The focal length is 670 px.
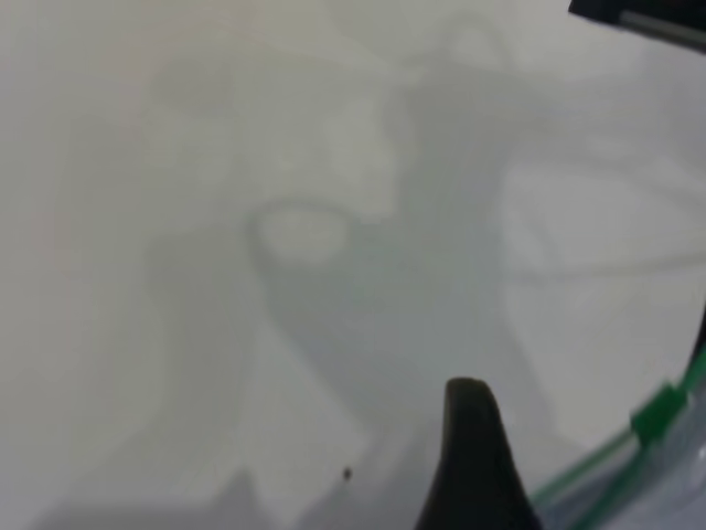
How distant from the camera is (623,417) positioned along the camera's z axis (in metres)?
0.348

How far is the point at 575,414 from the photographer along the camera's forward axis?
0.342m

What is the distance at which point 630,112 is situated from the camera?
0.426 meters

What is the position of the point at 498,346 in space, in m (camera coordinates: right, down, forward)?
(0.070, 0.037, 0.346)

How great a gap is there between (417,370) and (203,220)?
12.9 centimetres

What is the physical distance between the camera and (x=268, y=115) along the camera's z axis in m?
0.363

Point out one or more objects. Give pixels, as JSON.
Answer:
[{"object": "slider", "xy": [661, 412]}]

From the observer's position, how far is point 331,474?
30.1 cm

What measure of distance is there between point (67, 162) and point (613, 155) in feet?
0.998

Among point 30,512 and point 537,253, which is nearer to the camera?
point 30,512

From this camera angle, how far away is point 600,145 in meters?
0.409

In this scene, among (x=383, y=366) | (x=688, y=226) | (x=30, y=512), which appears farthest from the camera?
(x=688, y=226)

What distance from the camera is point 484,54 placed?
1.354 feet

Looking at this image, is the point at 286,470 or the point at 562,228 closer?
the point at 286,470

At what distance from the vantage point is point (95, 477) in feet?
0.919

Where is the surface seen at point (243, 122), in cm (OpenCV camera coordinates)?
(-6.2, -8.0, 35.8)

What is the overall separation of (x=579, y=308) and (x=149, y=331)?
8.73 inches

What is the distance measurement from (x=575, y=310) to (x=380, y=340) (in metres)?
0.111
